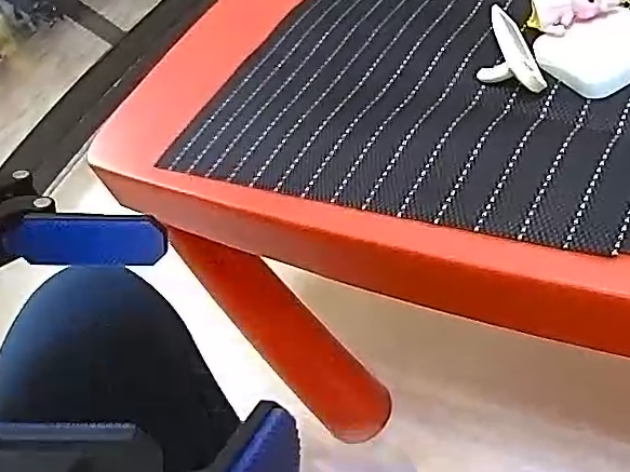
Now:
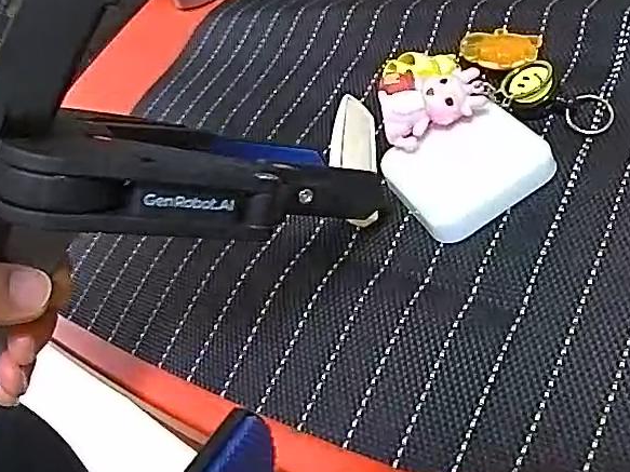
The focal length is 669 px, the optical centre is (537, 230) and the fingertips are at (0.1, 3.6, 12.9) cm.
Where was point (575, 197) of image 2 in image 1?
out of view
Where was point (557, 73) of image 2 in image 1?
out of view
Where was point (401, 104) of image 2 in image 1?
[551, 0]
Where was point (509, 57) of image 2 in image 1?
out of view
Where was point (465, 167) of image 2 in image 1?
[605, 46]
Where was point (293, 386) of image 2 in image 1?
[468, 201]
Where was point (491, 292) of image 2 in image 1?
out of view
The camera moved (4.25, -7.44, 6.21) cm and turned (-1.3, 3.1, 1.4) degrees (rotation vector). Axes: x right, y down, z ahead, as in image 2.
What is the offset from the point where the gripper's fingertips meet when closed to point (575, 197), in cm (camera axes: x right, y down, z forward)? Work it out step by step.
Match in image 1: out of view, so can't triangulate
Depth by eye ≈ 25.7 cm
Right of the camera = (x − centre x) × depth ÷ focal length = (575 − 537) × 25.7 ÷ 669 = 1.5 cm
Down from the camera = (y − centre y) × depth ÷ focal length = (197 − 230) × 25.7 ÷ 669 = -1.3 cm
Offset = (right, down, depth) − fingertips = (1.5, -1.3, 25.7) − (0.1, 3.6, 12.9) = (1.4, -4.9, 12.8) cm
Between the fingers? no
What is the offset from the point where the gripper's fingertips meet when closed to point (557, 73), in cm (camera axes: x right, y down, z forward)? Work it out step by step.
Match in image 1: out of view, so can't triangulate
Depth by eye ≈ 30.2 cm
Right of the camera = (x − centre x) × depth ÷ focal length = (557 − 537) × 30.2 ÷ 669 = 0.9 cm
Down from the camera = (y − centre y) × depth ÷ focal length = (73 − 230) × 30.2 ÷ 669 = -7.1 cm
Offset = (right, down, depth) − fingertips = (0.9, -7.1, 30.2) − (0.1, 3.6, 12.9) = (0.8, -10.7, 17.3) cm
Between the fingers? no
